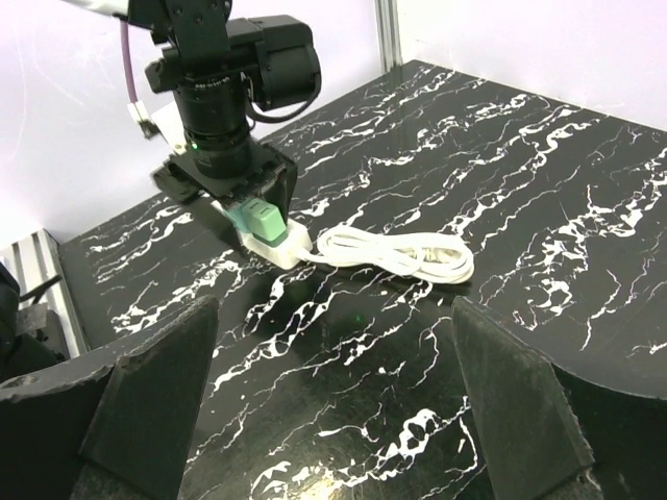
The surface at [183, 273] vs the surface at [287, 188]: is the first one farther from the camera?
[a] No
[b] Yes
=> [b] Yes
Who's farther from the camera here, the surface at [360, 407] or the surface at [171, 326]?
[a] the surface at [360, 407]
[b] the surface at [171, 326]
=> [a] the surface at [360, 407]
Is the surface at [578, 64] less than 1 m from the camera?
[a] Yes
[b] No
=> [a] Yes
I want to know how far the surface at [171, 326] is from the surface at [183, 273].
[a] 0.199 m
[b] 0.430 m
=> [b] 0.430 m
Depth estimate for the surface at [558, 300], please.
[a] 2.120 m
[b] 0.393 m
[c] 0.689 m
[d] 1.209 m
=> [b] 0.393 m
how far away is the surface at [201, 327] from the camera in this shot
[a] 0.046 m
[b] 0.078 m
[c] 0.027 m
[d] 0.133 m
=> [d] 0.133 m
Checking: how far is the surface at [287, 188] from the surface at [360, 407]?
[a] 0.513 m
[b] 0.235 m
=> [b] 0.235 m
